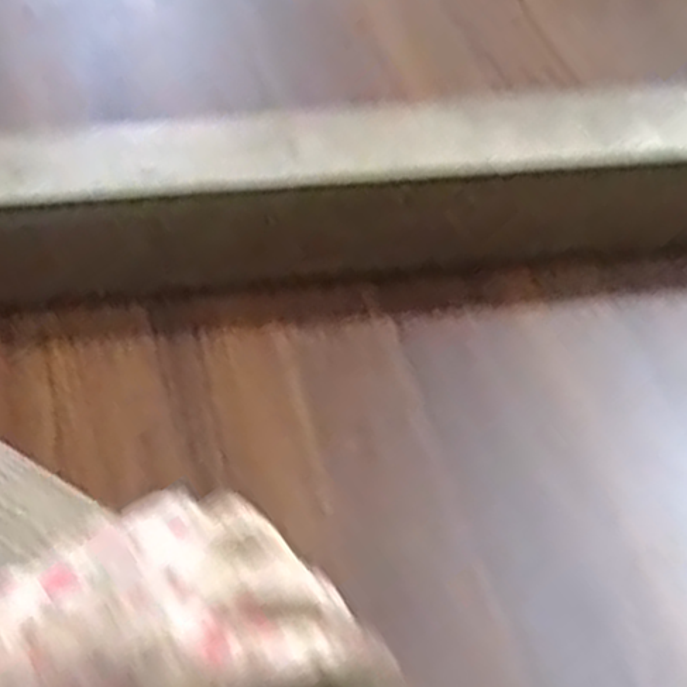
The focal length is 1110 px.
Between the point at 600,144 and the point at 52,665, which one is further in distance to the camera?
the point at 600,144

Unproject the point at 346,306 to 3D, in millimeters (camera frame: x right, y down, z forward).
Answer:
(1, -22, 645)

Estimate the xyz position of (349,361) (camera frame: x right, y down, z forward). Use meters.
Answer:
(0.003, 0.010, 0.623)

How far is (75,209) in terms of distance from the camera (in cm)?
58.0

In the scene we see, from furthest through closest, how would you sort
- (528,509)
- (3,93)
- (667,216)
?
1. (3,93)
2. (667,216)
3. (528,509)

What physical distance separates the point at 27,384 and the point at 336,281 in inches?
7.44

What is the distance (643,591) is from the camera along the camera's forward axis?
1.905 ft

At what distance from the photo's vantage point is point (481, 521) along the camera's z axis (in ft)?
1.924

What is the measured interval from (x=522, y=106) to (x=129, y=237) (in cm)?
23.4

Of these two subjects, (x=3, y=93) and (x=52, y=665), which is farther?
(x=3, y=93)

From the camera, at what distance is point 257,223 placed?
2.003ft

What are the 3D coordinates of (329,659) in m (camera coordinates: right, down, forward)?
(-0.005, 0.093, 0.337)

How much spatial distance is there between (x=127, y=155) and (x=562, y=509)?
298 millimetres

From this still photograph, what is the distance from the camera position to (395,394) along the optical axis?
61.5cm

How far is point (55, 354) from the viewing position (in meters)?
0.614

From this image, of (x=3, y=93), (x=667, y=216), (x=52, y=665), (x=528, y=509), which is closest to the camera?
(x=52, y=665)

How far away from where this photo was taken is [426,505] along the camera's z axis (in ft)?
1.925

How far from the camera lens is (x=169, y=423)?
0.599 metres

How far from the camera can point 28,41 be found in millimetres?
837

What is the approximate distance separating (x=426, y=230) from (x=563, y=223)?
8.4cm

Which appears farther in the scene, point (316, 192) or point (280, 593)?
point (316, 192)

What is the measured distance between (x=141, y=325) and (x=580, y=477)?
25.4cm

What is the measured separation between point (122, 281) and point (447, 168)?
195 mm
